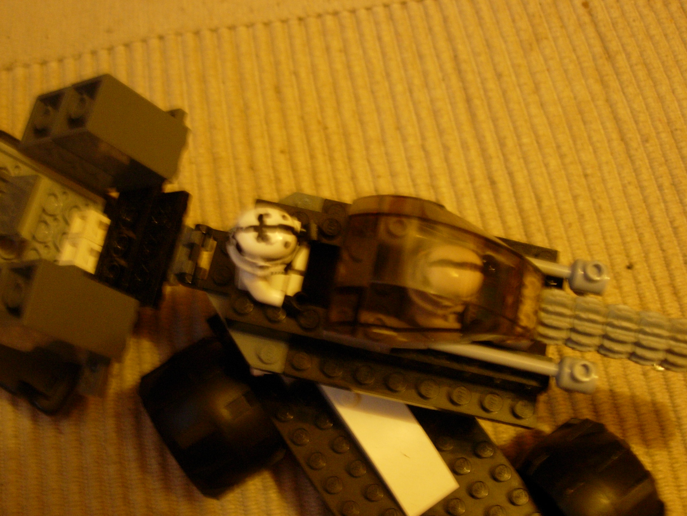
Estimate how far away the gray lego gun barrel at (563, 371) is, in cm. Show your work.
Endpoints: (430, 347), (597, 377)
Actual span ~ 3.9 cm
Apparent span = sqrt((597 - 430)**2 + (377 - 347)**2) = 170 px
Focal length ~ 810 px
Distance = focal length * actual span / apparent span = 810 * 3.9 / 170 = 18.6 cm
